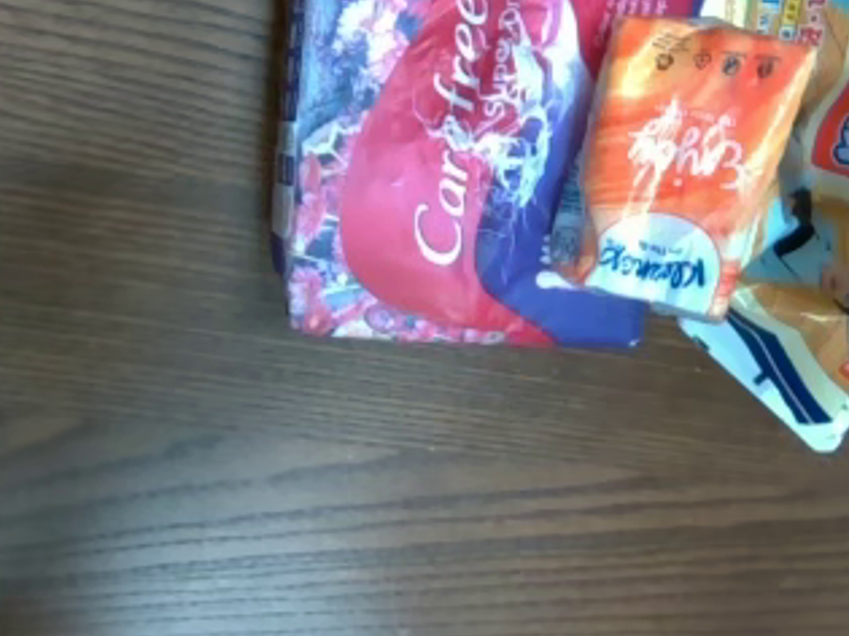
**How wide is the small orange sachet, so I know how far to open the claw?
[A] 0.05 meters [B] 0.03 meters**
A

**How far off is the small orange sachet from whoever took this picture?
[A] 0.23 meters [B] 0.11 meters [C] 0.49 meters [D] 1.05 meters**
A

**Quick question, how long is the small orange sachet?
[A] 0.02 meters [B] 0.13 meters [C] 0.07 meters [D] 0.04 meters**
C

